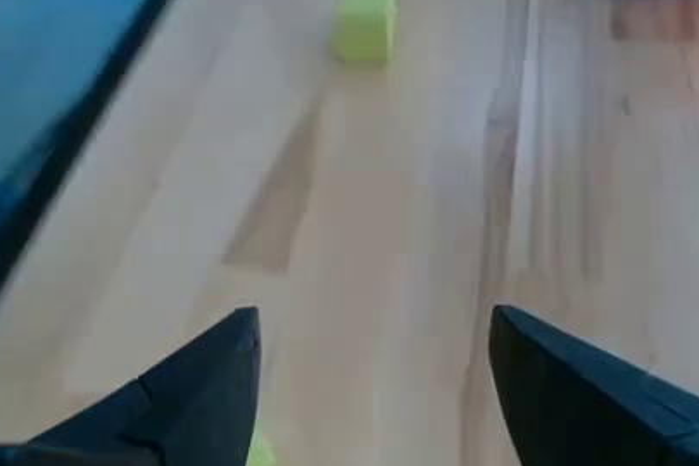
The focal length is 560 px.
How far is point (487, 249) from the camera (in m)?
0.245
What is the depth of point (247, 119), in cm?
30.4
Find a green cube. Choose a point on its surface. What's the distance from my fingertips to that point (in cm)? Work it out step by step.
Where the fingertips would meet: at (383, 330), depth ≈ 10.9 cm
Green cube: at (365, 16), depth ≈ 29.4 cm
Forward = object depth − fingertip depth = 29.4 − 10.9 = 18.5 cm
Right of the fingertips ≈ 0.9 cm
Down from the fingertips ≈ -13.3 cm
Straight-line distance = √(forward² + right² + down²) = √(18.5² + 0.9² + (-13.3)²) = 22.8 cm
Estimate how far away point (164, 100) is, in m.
0.320
